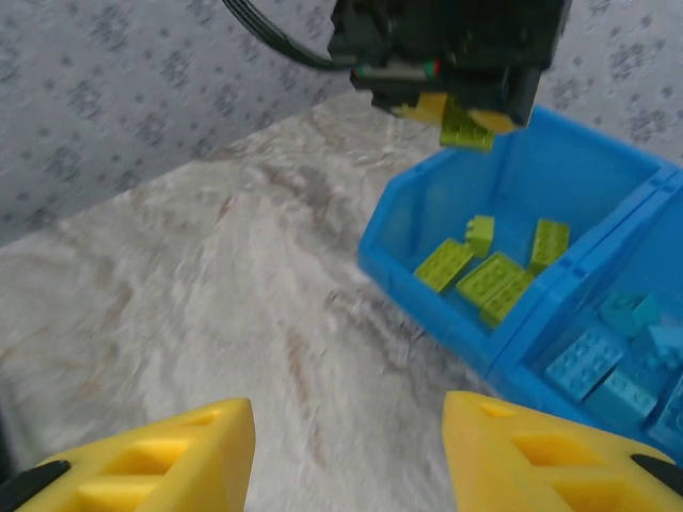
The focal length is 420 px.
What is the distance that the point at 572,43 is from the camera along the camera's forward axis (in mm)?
556

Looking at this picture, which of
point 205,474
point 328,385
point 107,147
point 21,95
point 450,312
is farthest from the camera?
point 107,147

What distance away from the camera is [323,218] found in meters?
0.48

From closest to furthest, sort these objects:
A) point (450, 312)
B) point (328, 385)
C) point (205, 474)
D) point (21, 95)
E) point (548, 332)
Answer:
point (205, 474) → point (548, 332) → point (450, 312) → point (328, 385) → point (21, 95)

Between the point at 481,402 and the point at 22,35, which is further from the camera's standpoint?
the point at 22,35

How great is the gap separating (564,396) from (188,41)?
0.57 metres

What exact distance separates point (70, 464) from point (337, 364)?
308 millimetres

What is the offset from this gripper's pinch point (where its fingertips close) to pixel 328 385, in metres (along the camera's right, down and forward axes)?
(-0.014, 0.073, 0.257)

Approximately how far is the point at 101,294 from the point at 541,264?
43.9cm

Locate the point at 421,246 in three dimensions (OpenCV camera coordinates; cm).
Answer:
(8.1, -1.0, 43.1)

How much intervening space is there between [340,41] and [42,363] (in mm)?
377

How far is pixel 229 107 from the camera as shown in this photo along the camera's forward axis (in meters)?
0.63

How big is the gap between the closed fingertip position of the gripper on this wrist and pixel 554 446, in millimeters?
42

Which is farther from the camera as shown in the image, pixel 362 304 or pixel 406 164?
pixel 406 164

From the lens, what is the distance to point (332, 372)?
35.8 cm

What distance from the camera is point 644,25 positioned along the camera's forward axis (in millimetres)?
490

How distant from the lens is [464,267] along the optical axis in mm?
409

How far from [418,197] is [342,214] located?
0.430ft

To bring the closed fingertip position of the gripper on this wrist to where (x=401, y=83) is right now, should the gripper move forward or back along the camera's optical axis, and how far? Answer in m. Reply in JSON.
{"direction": "forward", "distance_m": 0.093}

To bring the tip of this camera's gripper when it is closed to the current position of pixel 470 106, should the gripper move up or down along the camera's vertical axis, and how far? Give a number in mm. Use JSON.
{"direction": "up", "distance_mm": 103}

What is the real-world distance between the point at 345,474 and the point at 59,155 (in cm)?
49.5

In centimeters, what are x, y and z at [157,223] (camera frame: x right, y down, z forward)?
(-21.7, -3.9, 48.6)

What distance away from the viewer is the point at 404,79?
18.4cm

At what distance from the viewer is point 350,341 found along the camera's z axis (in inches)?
14.85

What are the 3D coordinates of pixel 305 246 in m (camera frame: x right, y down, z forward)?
(-0.041, -0.010, 0.456)

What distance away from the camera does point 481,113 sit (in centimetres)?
19.6

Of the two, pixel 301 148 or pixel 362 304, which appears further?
pixel 301 148
